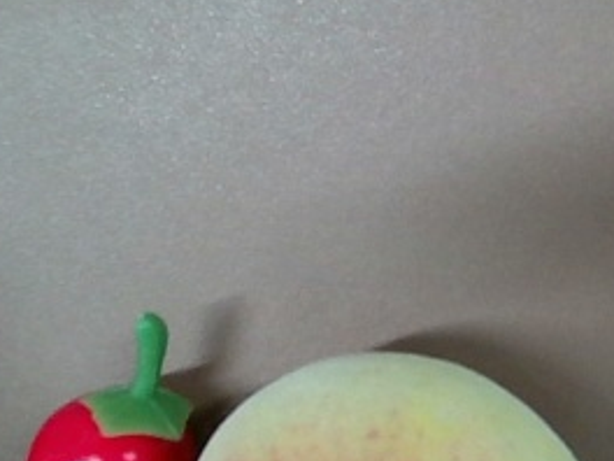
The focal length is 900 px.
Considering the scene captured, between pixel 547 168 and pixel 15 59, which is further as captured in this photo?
pixel 15 59

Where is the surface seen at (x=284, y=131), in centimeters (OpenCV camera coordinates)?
(-0.4, -2.0, 18.5)

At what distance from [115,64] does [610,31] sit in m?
0.10

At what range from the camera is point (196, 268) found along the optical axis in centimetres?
19.4

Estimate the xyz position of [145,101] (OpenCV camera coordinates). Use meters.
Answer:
(-0.032, -0.026, 0.191)

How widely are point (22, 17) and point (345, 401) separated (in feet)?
0.36

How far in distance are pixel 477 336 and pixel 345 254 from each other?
0.03 metres

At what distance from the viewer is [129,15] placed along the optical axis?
19.0 cm

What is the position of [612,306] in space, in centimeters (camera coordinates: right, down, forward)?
(6.1, 1.5, 17.2)

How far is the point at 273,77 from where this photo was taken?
184 millimetres

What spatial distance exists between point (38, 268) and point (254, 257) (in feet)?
0.16

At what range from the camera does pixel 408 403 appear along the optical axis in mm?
135

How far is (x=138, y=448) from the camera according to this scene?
175mm

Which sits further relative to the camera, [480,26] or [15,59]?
[15,59]

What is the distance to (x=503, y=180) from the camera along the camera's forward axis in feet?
0.57

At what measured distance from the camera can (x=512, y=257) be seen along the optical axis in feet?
0.58

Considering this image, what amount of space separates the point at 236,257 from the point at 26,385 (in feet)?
0.18

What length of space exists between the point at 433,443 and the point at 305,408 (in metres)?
0.02

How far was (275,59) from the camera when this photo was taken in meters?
0.18

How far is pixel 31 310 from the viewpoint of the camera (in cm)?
20.5
